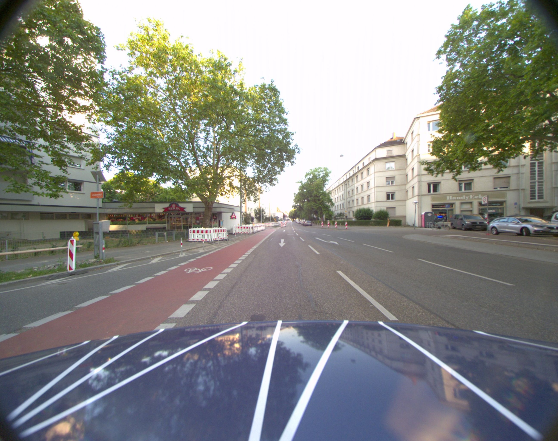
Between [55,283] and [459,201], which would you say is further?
[459,201]

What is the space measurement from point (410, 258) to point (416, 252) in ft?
5.95

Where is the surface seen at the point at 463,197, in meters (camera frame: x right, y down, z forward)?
(25.44, -3.54, 27.12)

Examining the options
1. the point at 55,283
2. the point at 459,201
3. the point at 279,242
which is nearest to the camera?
the point at 55,283

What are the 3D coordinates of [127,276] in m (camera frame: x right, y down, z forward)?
(-5.14, 1.81, 6.62)

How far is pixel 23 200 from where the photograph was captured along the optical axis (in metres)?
18.1

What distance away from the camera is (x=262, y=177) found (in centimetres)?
1950

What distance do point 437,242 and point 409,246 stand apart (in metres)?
3.26

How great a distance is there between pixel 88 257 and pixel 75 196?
17.7 m

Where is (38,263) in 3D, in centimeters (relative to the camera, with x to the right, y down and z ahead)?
(-1080, 181, 877)

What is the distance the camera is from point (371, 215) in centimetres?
3730

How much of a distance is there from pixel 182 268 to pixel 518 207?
38.6 meters

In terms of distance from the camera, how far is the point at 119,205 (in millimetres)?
24403

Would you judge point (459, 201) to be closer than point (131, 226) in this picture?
No

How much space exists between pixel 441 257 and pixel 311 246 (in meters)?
6.19

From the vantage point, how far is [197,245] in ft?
48.1

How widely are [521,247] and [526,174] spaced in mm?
24707

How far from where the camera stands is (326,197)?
5397 cm

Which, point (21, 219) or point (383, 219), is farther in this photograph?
point (383, 219)

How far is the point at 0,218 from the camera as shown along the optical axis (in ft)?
57.2

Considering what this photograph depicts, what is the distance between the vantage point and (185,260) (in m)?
9.19

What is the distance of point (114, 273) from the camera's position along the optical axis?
716cm

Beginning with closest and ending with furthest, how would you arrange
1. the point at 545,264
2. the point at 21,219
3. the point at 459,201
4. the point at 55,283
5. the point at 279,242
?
the point at 55,283 < the point at 545,264 < the point at 279,242 < the point at 21,219 < the point at 459,201
